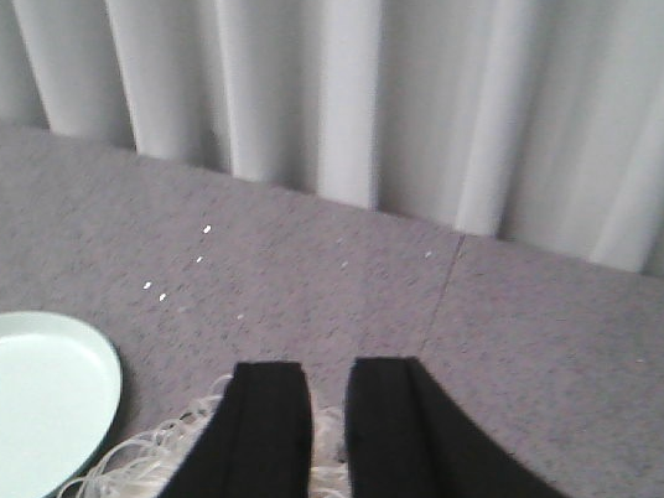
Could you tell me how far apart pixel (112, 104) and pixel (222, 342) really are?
0.393 meters

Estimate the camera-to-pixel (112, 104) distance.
0.745 meters

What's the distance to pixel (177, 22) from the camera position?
0.623 meters

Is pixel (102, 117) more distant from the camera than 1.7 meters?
no

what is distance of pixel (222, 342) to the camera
0.506 meters

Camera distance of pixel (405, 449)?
0.088 meters

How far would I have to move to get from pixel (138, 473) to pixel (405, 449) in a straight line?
0.335 meters

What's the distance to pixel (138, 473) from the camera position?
0.377 meters

